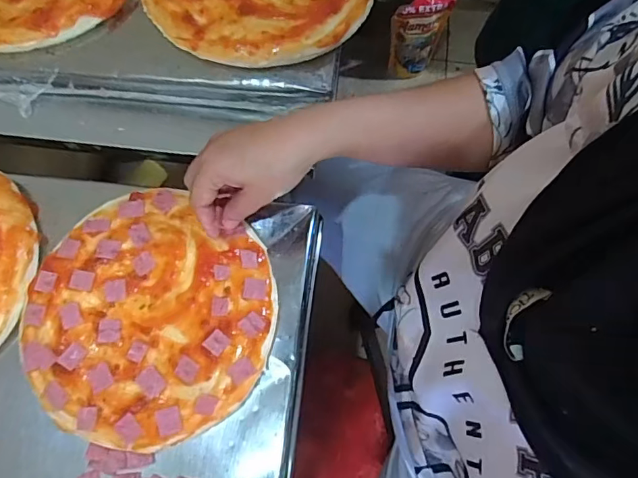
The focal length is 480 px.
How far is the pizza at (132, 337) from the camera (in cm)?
39.0
